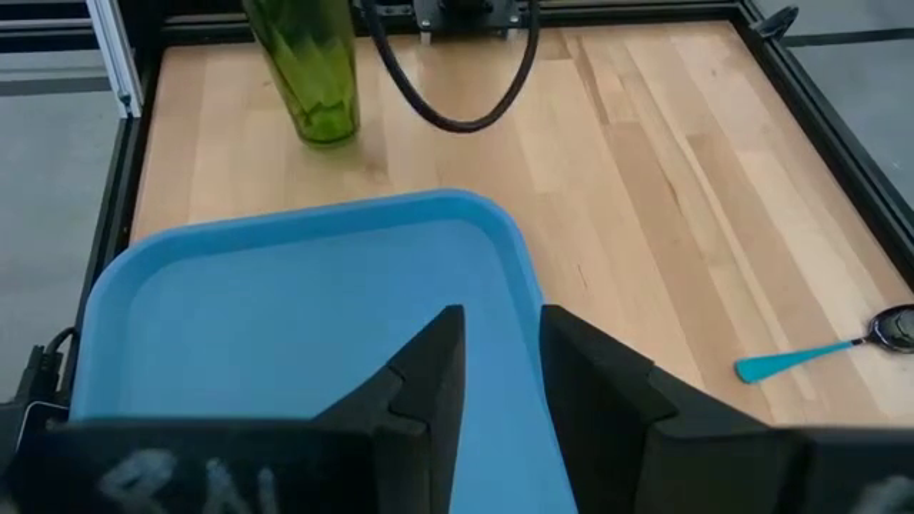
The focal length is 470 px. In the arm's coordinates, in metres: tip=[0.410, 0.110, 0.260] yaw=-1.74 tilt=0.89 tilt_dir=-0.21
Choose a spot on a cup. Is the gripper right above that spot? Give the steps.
Cup: at (317, 72)
Spot straight below the gripper: (455, 469)
Gap right in the picture: about -0.125 m
Gap up in the picture: about 0.307 m
Picture right, in the arm's axes = (cos(yaw), sin(yaw)) = (cos(-1.74), sin(-1.74)) = (-0.168, -0.986)
Picture up, in the arm's axes = (-sin(yaw), cos(yaw)) = (0.986, -0.168)
Move = gap right * picture right + gap up * picture up = -0.125 * (-0.168, -0.986) + 0.307 * (0.986, -0.168) = (0.324, 0.072) m
Goal = tip + move = (0.410, 0.110) + (0.324, 0.072) = (0.734, 0.182) m
Length of the move = sqrt(0.324^2 + 0.072^2) = 0.332 m
Lined up (within 0.02 m)? 0.332 >= 0.02, so no
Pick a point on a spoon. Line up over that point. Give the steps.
Spoon: at (820, 350)
Spot straight below the gripper: (455, 469)
Gap right in the picture: about 0.322 m
Gap up in the picture: about 0.096 m
Picture right, in the arm's axes = (cos(yaw), sin(yaw)) = (cos(-1.74), sin(-1.74)) = (-0.168, -0.986)
Picture up, in the arm's axes = (-sin(yaw), cos(yaw)) = (0.986, -0.168)
Move = gap right * picture right + gap up * picture up = 0.322 * (-0.168, -0.986) + 0.096 * (0.986, -0.168) = (0.041, -0.334) m
Goal = tip + move = (0.410, 0.110) + (0.041, -0.334) = (0.451, -0.224) m
Length of the move = sqrt(0.041^2 + (-0.334)^2) = 0.337 m
Lined up before moving (within 0.02 m)? 0.337 >= 0.02, so no
